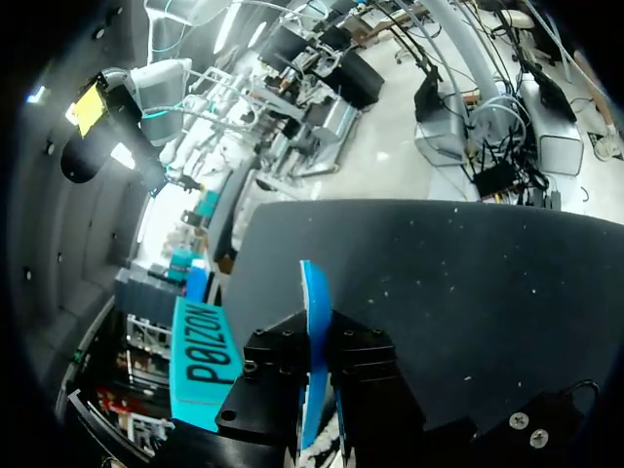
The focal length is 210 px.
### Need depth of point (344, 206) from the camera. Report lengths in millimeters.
The depth is 284 mm.

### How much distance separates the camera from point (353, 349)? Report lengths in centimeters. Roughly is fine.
I'd say 7 cm.

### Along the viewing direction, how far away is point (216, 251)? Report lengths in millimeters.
Roughly 1125 mm from the viewpoint.

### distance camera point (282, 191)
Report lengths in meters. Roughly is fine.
That's 1.33 m.

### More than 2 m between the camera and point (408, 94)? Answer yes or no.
no

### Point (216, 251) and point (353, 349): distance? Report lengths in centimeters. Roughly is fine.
About 122 cm apart.

